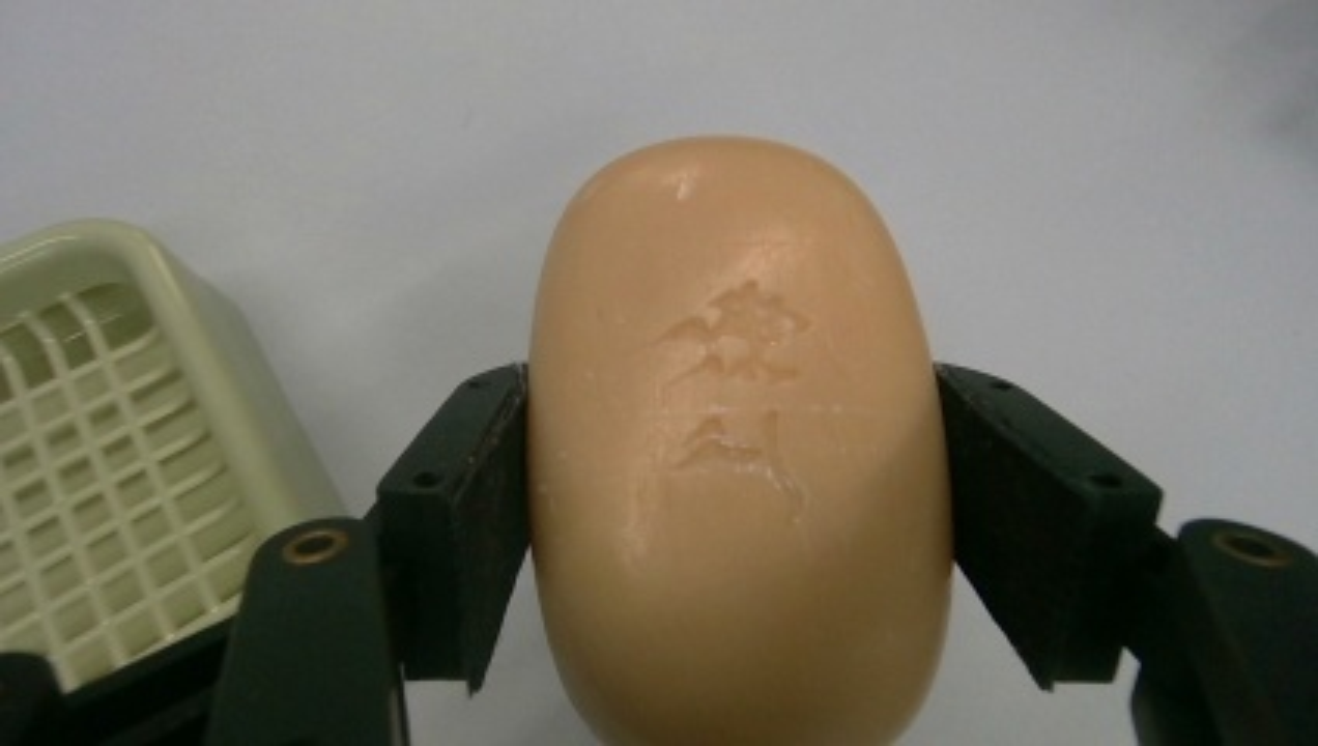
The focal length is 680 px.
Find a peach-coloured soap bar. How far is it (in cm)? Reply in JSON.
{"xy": [744, 511], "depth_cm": 7.4}
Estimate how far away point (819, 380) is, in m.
0.079
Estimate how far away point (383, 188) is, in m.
0.198
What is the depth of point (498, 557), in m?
0.078
